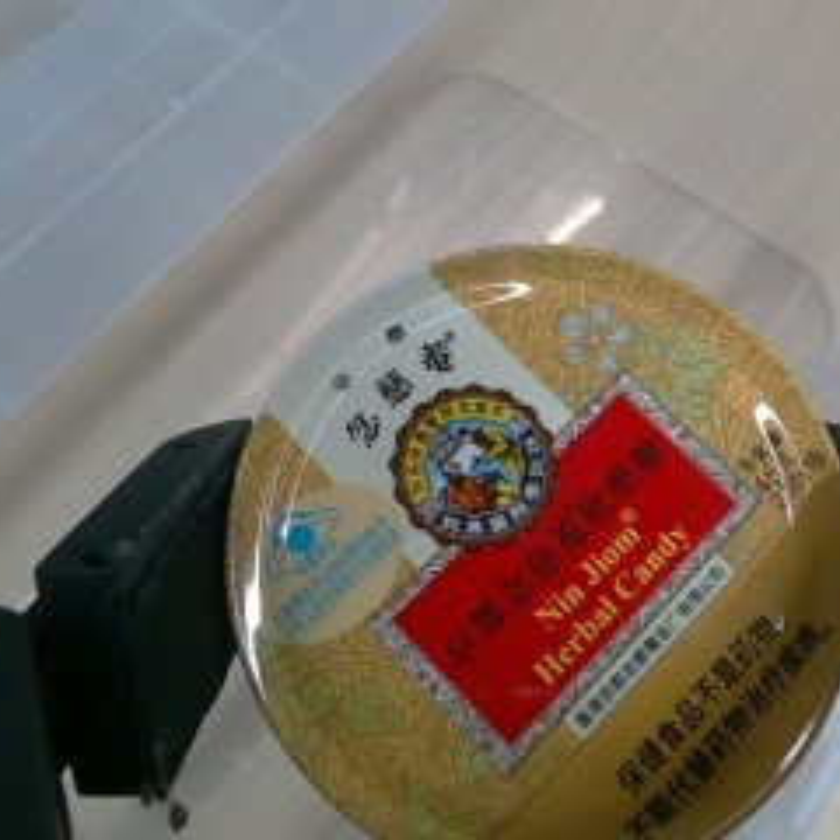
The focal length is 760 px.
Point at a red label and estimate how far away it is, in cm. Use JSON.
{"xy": [516, 617], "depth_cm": 7.9}
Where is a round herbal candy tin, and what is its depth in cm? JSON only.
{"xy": [547, 561], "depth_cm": 8.0}
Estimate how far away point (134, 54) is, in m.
0.293
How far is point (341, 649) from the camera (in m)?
0.078
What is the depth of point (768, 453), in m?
0.083
